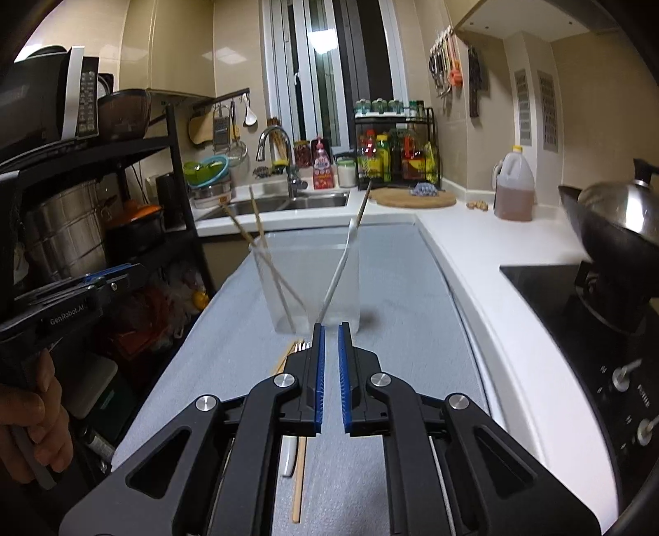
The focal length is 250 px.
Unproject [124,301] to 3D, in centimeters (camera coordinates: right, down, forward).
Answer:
(-66.5, 10.1, 61.6)

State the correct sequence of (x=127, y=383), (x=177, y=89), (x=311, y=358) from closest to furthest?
(x=311, y=358) → (x=127, y=383) → (x=177, y=89)

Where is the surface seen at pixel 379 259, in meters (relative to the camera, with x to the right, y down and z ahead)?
(0.119, -0.025, 0.595)

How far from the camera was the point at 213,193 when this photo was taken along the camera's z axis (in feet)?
3.958

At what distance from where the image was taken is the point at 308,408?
0.233ft

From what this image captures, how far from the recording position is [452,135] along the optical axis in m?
0.841

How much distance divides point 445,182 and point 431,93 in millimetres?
497

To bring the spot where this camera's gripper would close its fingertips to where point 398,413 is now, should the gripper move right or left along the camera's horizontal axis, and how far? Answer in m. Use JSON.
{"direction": "right", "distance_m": 0.019}

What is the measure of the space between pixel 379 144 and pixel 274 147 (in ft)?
1.952

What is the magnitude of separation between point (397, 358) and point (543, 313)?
24.1 cm

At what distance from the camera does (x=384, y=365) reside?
0.324 meters

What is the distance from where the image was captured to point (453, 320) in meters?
0.376

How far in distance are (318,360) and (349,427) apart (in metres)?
0.032

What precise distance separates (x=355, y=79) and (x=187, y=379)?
1489 mm

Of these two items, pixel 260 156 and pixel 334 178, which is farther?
pixel 334 178

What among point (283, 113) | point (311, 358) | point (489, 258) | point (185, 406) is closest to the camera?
point (311, 358)

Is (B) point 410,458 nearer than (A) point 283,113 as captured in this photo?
Yes

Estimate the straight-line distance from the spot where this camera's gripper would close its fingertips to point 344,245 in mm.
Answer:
212

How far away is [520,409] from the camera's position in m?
0.170

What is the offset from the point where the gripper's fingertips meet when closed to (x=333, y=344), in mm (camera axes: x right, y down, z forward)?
(4, 77, 244)

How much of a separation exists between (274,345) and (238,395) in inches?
4.16

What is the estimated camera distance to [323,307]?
379 millimetres

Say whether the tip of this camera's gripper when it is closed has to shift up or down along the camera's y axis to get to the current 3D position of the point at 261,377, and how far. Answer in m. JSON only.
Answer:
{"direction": "down", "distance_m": 0.114}

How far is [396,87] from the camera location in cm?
107.9

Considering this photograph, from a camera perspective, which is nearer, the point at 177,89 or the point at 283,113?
the point at 177,89

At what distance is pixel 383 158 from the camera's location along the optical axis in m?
1.094

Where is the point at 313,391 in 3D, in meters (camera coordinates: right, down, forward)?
(-0.005, 0.041, 0.077)
